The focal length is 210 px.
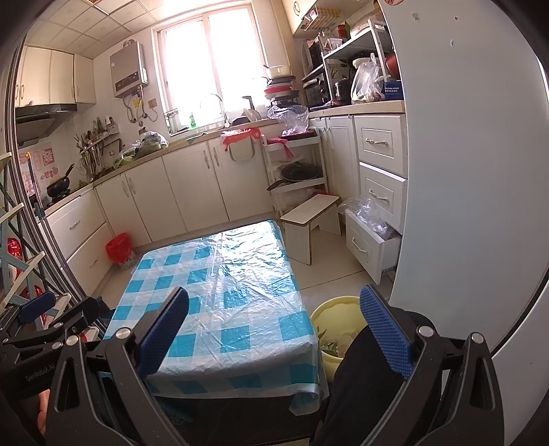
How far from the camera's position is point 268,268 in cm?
50.6

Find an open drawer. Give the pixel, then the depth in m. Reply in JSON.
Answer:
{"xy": [369, 240], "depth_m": 0.799}

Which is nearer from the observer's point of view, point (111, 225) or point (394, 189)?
point (394, 189)

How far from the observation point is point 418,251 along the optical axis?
17.13 inches

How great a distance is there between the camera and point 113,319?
0.404 meters

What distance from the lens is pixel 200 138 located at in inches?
52.93

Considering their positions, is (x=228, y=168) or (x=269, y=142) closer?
(x=269, y=142)

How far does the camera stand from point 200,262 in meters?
0.592

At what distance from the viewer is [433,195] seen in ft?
1.136

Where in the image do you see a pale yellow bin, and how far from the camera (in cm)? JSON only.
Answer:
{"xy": [335, 329], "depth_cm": 59.4}

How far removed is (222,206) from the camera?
5.264 feet

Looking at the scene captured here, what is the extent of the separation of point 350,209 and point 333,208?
1.088 ft

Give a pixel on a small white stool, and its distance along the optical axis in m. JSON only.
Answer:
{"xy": [311, 220], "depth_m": 1.060}

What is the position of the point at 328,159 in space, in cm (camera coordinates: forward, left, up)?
(124.1, -33.8, 44.4)

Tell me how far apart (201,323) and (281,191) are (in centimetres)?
108.3

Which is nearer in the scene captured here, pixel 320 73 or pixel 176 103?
pixel 320 73

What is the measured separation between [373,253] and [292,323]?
1.879 ft

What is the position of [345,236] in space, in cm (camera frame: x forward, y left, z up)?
(130.1, -45.1, -3.9)

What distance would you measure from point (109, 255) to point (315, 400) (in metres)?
1.799

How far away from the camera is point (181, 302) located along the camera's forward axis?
0.333 feet
